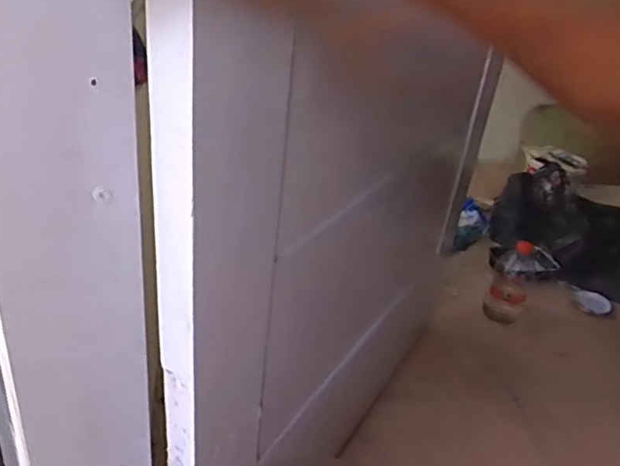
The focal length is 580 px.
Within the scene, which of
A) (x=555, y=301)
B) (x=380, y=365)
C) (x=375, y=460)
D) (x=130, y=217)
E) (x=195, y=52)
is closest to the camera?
(x=195, y=52)

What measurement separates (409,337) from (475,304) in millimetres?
274

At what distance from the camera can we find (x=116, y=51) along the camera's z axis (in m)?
0.360

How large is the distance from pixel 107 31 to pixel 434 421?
0.928 metres

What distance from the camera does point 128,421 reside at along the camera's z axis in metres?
0.516

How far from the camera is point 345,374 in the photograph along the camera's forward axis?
1106 mm

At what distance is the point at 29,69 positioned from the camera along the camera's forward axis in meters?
0.334

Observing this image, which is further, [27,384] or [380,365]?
[380,365]

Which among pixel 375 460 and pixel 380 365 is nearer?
pixel 375 460

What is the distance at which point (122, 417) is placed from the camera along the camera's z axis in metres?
0.511

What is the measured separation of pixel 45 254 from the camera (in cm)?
39.0

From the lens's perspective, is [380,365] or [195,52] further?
[380,365]

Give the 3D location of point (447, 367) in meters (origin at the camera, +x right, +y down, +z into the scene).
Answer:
(0.283, 0.275, 1.192)

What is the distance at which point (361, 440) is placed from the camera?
102.7 cm

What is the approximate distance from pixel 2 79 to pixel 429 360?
1.029m

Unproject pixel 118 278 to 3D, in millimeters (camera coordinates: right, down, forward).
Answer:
(-146, 35, 442)

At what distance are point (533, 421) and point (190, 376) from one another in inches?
32.01

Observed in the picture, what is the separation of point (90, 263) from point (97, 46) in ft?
0.503

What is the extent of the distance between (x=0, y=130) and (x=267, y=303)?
284 mm

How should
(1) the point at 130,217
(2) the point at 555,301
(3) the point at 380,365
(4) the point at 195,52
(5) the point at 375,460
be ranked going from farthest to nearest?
(2) the point at 555,301 > (3) the point at 380,365 > (5) the point at 375,460 > (1) the point at 130,217 > (4) the point at 195,52

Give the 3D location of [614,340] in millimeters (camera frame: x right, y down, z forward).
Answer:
(716, 253, 1367)

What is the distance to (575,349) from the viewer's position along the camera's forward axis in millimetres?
1360

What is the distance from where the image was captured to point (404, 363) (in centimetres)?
118.8
